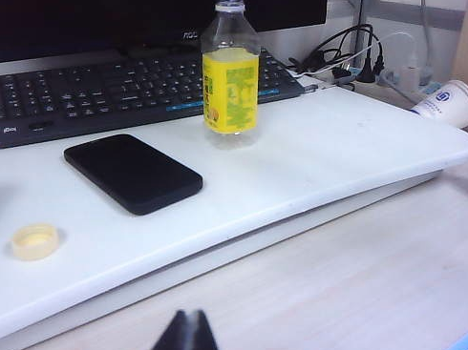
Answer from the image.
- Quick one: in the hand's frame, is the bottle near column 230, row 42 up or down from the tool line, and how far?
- The gripper should go 1.6 in down.
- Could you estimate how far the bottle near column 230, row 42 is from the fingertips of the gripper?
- My estimate: 15.4 in.
